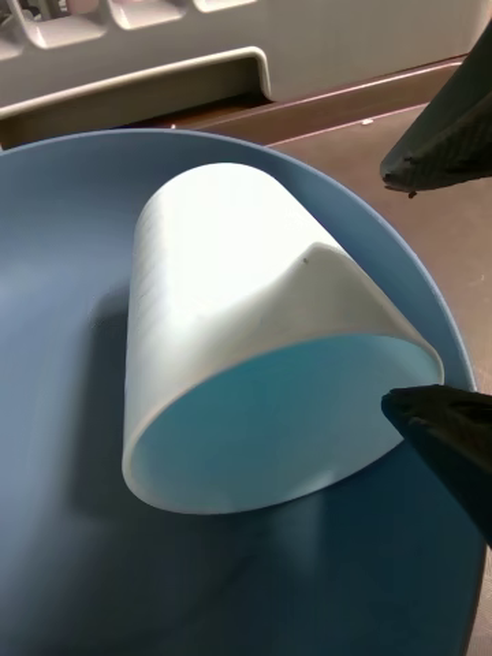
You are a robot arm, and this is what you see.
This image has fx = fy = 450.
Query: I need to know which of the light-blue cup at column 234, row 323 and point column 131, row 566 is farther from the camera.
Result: point column 131, row 566
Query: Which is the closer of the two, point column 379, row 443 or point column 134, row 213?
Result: point column 379, row 443
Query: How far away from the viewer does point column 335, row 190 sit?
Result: approx. 13.6 cm
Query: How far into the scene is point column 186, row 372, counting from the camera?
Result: approx. 8.5 cm
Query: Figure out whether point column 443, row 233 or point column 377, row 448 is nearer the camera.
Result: point column 377, row 448
